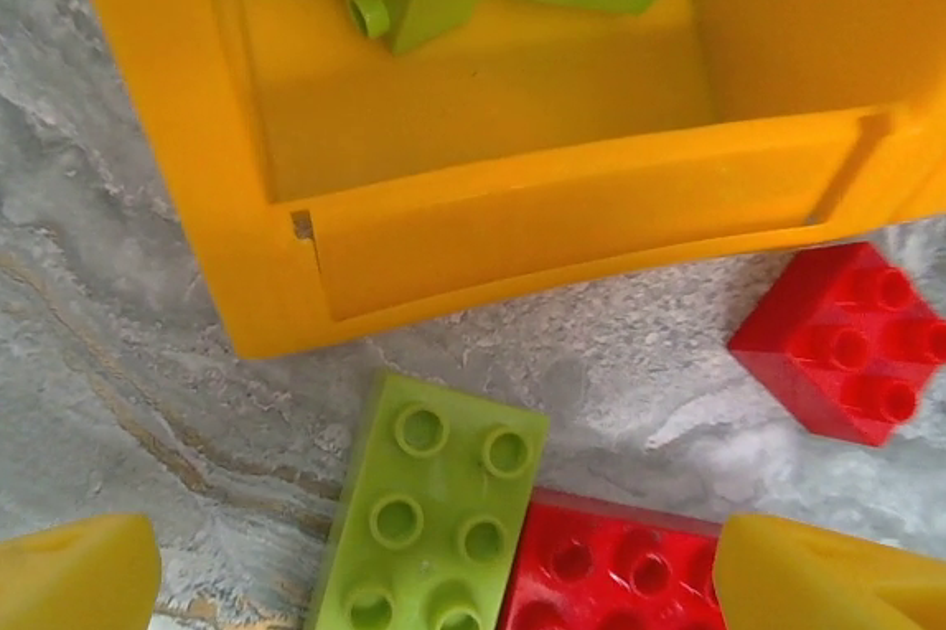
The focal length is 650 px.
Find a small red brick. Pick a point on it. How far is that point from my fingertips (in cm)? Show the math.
Where the fingertips would meet: pixel (435, 551), depth ≈ 9.3 cm
Small red brick: pixel (847, 340), depth ≈ 13.2 cm
Ahead = object depth - fingertip depth = 13.2 - 9.3 = 3.9 cm
Right of the fingertips ≈ 8.5 cm
Down from the fingertips ≈ -2.8 cm
Distance = √(ahead² + right² + down²) = √(3.9² + 8.5² + (-2.8)²) = 9.8 cm
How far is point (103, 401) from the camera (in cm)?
12.3
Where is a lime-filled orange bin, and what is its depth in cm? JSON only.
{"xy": [551, 226], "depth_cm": 9.6}
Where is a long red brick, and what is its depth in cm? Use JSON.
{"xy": [608, 606], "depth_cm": 12.0}
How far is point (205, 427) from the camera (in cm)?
12.6
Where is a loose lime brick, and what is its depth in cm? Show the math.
Pixel: (419, 556)
Edges: (331, 534), (506, 582)
Span in pixels = √((506 - 331)² + (582 - 534)²) = 181 px
Physical span ≈ 3.2 cm
Depth = focal length × physical span / span in pixels = 650 × 3.2 / 181 = 11.5 cm
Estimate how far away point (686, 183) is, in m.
0.10
